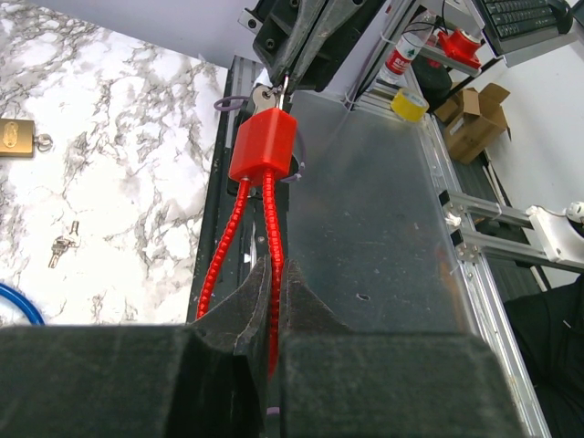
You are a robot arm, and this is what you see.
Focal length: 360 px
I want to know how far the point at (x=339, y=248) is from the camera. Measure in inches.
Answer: 25 in
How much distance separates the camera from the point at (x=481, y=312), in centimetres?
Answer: 69 cm
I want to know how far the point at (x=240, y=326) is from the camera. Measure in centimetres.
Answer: 8 cm
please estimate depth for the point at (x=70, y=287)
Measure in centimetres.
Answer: 45 cm
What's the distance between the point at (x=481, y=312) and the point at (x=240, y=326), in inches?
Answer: 29 in
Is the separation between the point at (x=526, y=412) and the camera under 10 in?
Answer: no
